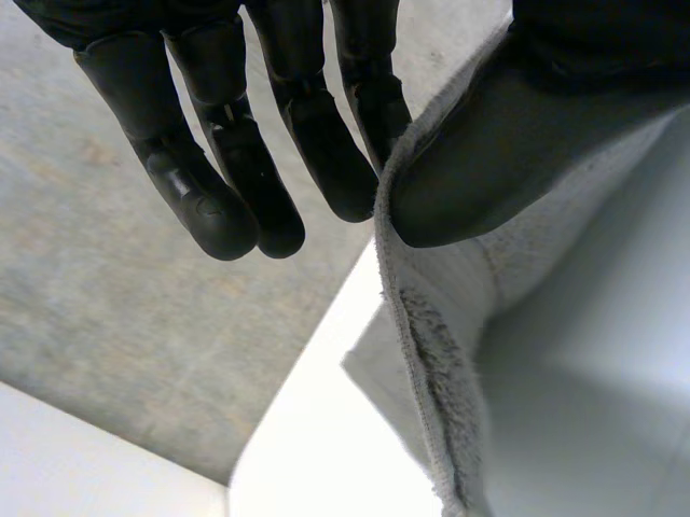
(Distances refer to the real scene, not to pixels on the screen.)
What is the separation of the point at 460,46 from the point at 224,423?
75.2 cm

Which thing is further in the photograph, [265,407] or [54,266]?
[265,407]

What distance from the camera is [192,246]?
0.621 meters

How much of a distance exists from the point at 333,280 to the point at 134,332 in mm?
303

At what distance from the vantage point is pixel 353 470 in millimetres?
356

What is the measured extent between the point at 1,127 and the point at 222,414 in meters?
0.492

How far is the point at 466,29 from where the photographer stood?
29.87 inches

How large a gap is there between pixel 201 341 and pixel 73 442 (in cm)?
19.3

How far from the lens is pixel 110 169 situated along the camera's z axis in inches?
23.16

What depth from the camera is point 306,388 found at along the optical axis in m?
0.564

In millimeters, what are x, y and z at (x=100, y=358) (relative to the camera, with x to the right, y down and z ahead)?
(-342, 134, 587)

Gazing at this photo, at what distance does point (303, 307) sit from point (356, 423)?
296mm

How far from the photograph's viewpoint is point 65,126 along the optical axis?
1.874 ft

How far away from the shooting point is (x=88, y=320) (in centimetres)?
58.2

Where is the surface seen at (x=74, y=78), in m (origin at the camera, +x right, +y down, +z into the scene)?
(-0.371, -0.252, 0.574)

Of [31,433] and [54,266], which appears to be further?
[54,266]

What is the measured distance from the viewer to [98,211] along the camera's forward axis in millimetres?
584

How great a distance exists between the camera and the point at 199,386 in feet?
2.054

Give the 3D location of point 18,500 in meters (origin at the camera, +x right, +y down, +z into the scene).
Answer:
(-0.303, 0.221, 0.390)

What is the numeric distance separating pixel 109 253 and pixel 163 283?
0.083 metres
